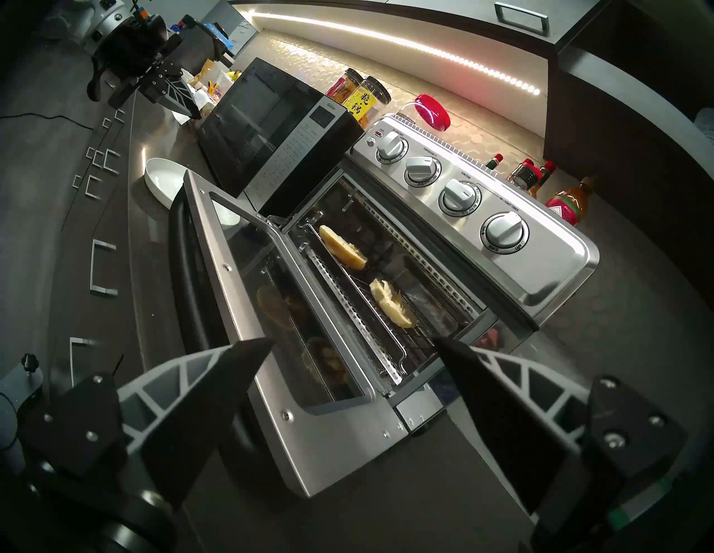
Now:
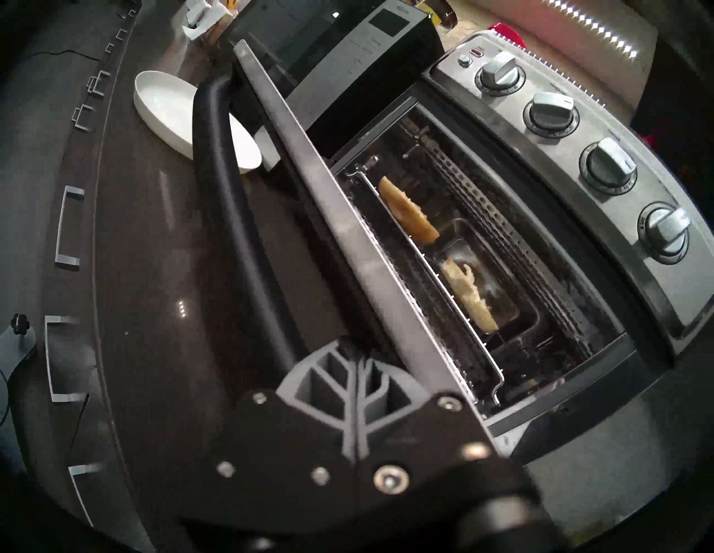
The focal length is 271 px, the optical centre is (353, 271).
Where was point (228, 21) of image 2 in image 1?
[209, 108]
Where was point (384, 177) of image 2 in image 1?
[323, 226]
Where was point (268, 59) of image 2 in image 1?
[240, 144]
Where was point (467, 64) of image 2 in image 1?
[372, 143]
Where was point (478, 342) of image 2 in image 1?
[390, 333]
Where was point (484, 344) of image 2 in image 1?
[395, 333]
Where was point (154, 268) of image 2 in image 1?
[167, 285]
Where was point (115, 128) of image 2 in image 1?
[135, 200]
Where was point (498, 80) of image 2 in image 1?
[388, 153]
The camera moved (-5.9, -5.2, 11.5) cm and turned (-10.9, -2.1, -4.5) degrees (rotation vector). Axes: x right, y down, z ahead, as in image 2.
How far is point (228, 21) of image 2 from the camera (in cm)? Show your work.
Match in image 1: (209, 108)
Lens distortion: too large to triangulate
Depth ≈ 54.6 cm
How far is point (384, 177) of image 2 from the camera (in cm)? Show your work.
Match in image 1: (323, 226)
Lens distortion: small
Without the rotation = (323, 226) rotated by (10.9, 2.1, 4.5) degrees = (338, 169)
Shift in x = 338 − 384 = -46 px
Pixels from centre = 338 − 353 = -15 px
Depth = (focal length × move right − pixels from centre × move ahead) / shift = (271 × (-5.9) − (-15) × 11.5) / (-46) = (-1598.9 − (-172.5)) / (-46) = -1426.4 / (-46) = 31.0 cm
